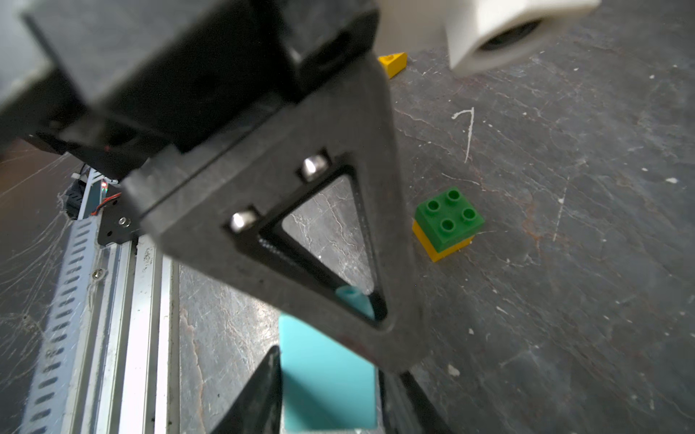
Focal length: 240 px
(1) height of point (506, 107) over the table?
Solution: 0 mm
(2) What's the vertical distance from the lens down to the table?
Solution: 198 mm
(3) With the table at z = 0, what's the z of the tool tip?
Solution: 92 mm
